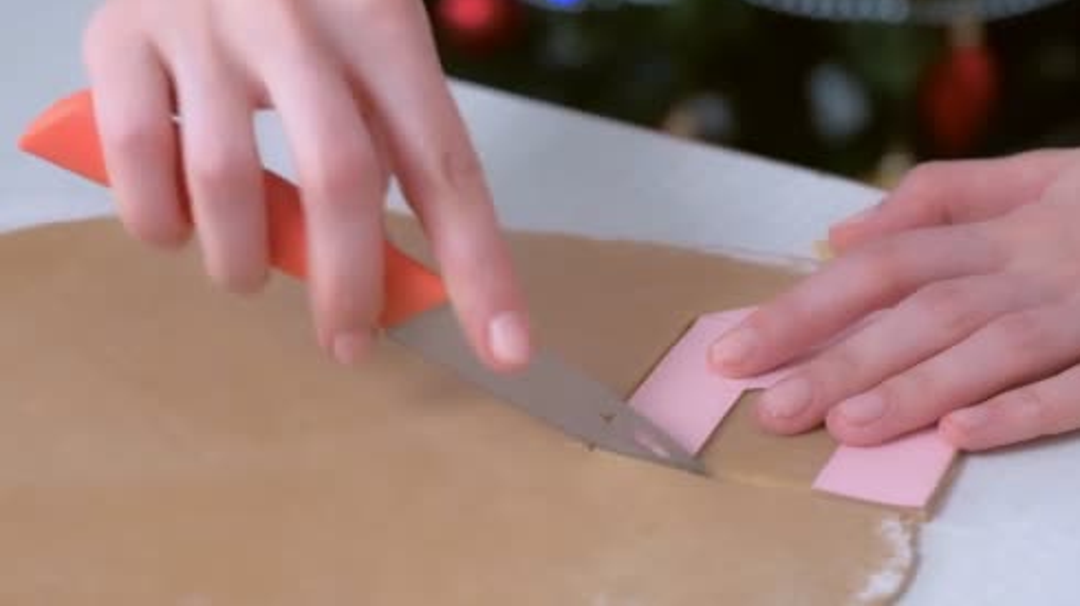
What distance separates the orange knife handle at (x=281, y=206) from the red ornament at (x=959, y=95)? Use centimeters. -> It's about 59.9 cm.
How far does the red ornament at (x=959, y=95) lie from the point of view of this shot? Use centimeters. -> It's roughly 113.2 cm from the lens.
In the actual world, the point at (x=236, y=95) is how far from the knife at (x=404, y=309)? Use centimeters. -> Around 6.7 cm, point to point.
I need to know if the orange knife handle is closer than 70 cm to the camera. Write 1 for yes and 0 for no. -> 1
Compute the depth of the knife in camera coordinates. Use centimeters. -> About 59.0 cm from the camera.
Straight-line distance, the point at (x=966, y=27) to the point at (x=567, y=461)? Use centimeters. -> 53.5 cm
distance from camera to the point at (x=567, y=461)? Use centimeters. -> Somewhere near 61.6 cm.
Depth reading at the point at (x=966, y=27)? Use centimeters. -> 110.5 cm or so.
